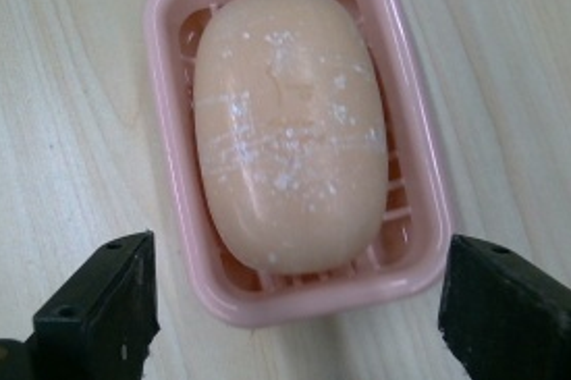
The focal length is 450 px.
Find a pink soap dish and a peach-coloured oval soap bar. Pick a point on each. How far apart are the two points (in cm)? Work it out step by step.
Pink soap dish: at (256, 300), depth: about 13.8 cm
Peach-coloured oval soap bar: at (287, 96), depth: about 13.3 cm
Offset across the image: about 6.1 cm
Depth offset = 13.8 - 13.3 = 0.5 cm
Straight-line distance = sqrt(offset across the image^2 + depth offset^2) = sqrt(6.1^2 + 0.5^2) = 6.1 cm
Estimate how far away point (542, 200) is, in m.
0.173
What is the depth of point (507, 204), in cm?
17.3
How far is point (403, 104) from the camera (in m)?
0.146
